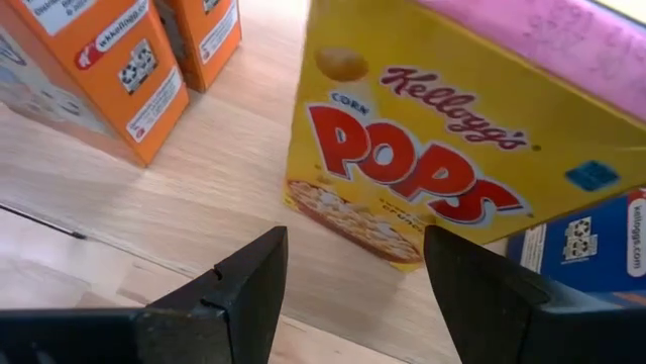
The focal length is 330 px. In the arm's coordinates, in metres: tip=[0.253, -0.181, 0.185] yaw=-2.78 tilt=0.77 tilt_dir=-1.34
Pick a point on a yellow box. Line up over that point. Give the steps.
Yellow box: pixel (424, 152)
Going straight down, the gripper lands at: (338, 263)
Error right in the picture ~ 0.007 m
Error up in the picture ~ 0.011 m
Picture right, in the arm's axes = (cos(yaw), sin(yaw)) = (cos(-2.78), sin(-2.78)) = (-0.935, -0.354)
Picture up, in the arm's axes = (-sin(yaw), cos(yaw)) = (0.354, -0.935)
Move = error right * picture right + error up * picture up = 0.007 * (-0.935, -0.354) + 0.011 * (0.354, -0.935) = (-0.003, -0.013) m
New position = tip + move = (0.253, -0.181) + (-0.003, -0.013) = (0.250, -0.194) m
Distance to move = sqrt((-0.003)**2 + (-0.013)**2) = 0.013 m
Lined up before moving (within 0.02 m)? 0.013 < 0.02, so yes
